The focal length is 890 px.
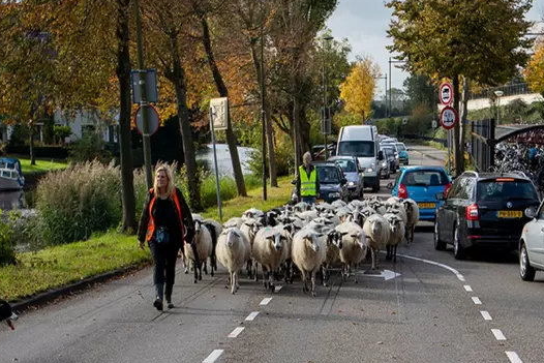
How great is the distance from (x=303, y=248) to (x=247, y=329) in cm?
337

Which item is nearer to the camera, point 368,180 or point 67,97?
point 67,97

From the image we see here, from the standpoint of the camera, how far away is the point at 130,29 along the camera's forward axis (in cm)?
2297

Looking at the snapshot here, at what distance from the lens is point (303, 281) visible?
1492 centimetres

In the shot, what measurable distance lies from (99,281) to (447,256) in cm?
758

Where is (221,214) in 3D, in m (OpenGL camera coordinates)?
(-1.46, -0.97, -25.93)

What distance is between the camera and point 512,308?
12.1 m

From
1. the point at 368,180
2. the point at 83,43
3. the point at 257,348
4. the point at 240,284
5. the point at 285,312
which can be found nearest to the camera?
the point at 257,348

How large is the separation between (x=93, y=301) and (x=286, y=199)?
20851 millimetres

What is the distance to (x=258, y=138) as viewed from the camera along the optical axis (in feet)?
175

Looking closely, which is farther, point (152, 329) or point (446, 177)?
point (446, 177)

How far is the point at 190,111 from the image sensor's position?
49036 millimetres

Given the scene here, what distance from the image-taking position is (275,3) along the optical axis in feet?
137

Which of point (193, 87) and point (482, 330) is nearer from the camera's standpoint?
point (482, 330)

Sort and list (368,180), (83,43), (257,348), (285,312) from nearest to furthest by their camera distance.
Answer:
(257,348), (285,312), (83,43), (368,180)

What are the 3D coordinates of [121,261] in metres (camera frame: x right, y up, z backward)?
(-2.96, -1.57, -17.62)

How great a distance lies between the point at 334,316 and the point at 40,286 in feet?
16.0

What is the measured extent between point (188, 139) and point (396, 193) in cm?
805

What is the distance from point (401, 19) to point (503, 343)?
26.7m

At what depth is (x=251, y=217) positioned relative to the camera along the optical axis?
1673 cm

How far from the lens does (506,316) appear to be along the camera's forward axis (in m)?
11.4

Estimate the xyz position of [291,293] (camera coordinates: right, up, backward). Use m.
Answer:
(0.30, -1.74, -13.80)

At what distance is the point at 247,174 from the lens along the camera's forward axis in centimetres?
5450
